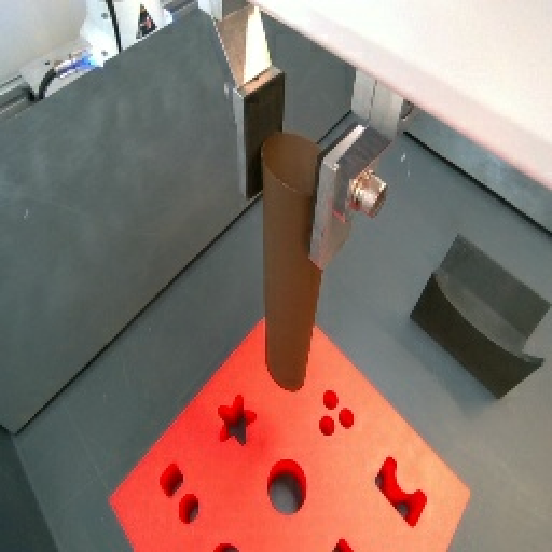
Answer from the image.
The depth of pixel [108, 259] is 40.4 cm.
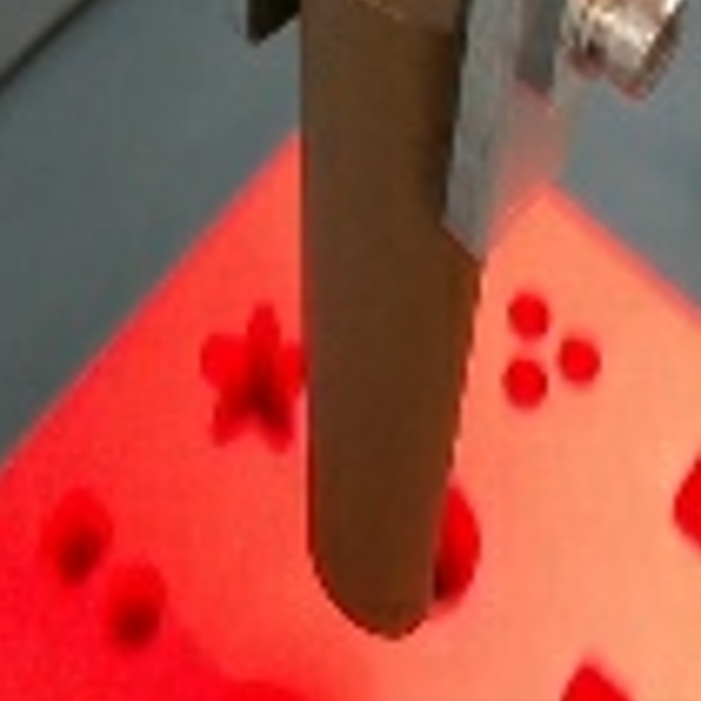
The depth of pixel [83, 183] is 42.9 cm.
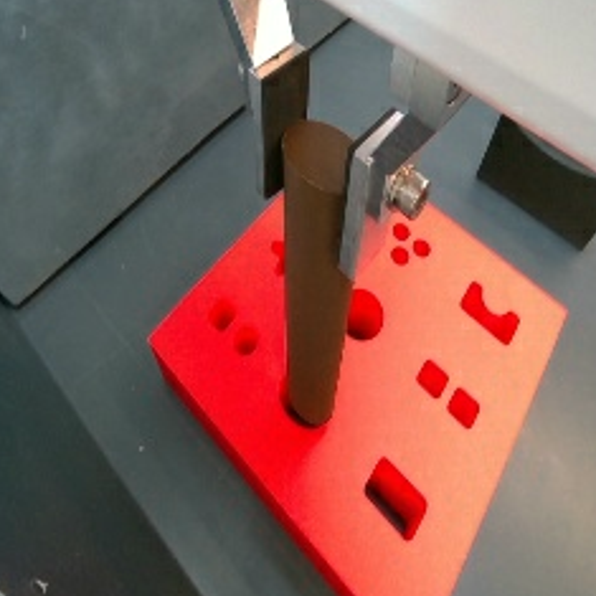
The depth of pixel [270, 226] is 33.5 cm.
